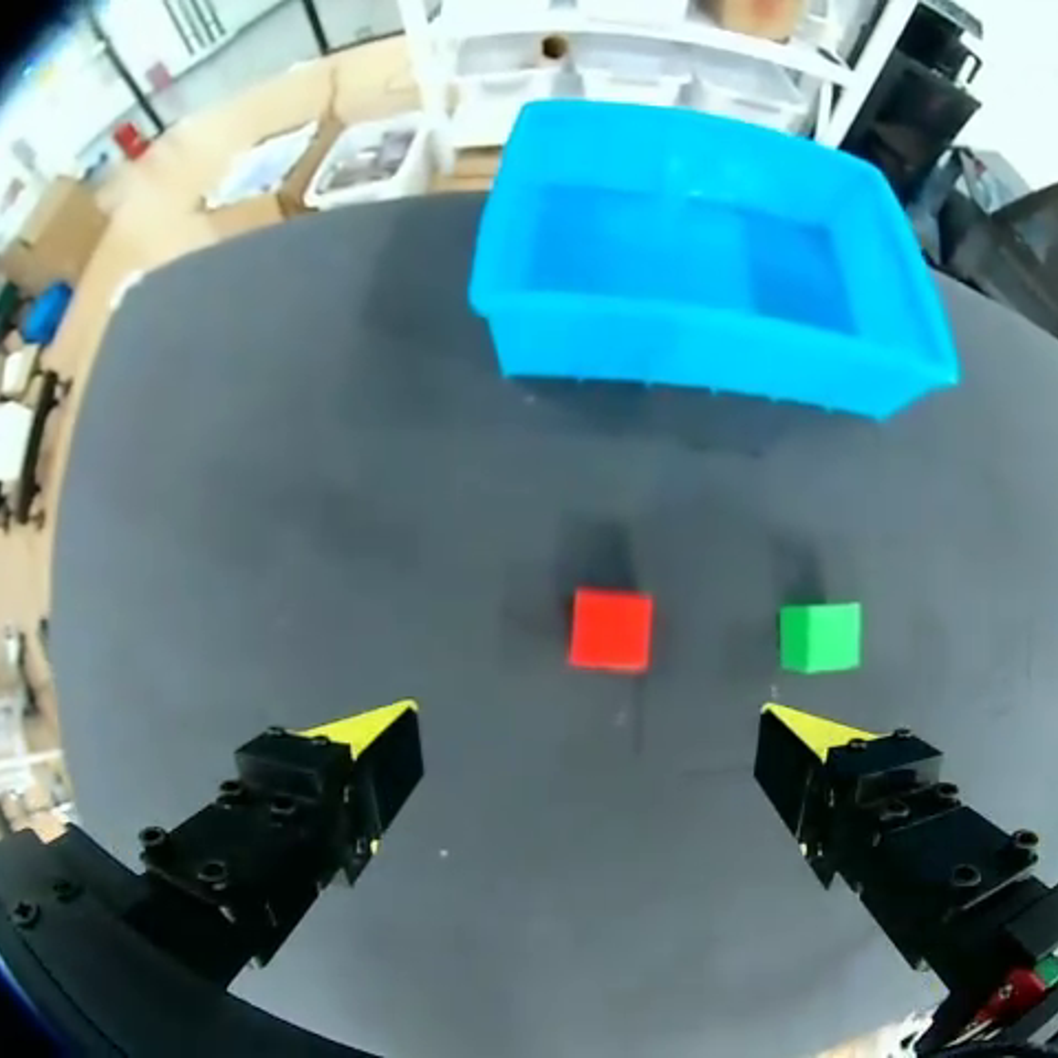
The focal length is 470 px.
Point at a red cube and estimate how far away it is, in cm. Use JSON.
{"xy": [609, 640], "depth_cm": 18.0}
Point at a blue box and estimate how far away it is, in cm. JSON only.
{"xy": [673, 247], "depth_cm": 23.8}
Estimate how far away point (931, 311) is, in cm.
16.9
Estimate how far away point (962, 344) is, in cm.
25.1
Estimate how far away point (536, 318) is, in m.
0.170
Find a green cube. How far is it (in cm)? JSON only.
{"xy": [821, 638], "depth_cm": 18.6}
